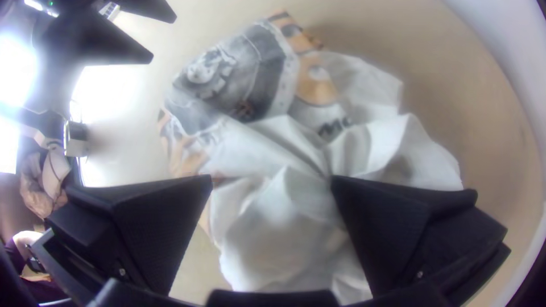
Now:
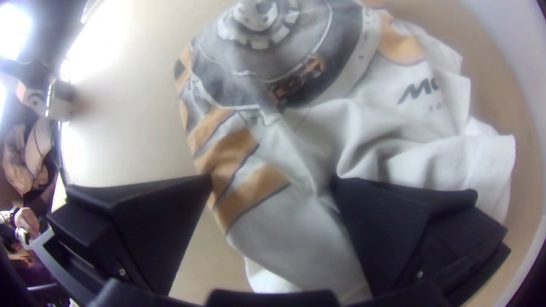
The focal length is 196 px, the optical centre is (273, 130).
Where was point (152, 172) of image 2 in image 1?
hidden
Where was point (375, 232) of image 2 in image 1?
on the gripper
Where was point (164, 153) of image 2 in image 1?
hidden
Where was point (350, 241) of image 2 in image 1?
on the gripper
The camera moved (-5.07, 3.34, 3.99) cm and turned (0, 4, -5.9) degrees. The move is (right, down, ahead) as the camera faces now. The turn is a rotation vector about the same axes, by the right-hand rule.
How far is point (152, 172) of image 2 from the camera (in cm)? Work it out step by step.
Match in image 1: hidden, so can't triangulate
Estimated depth ≈ 17.3 cm
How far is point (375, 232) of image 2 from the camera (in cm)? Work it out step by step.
Match in image 1: it moves with the camera, so can't triangulate
Estimated depth ≈ 6.2 cm
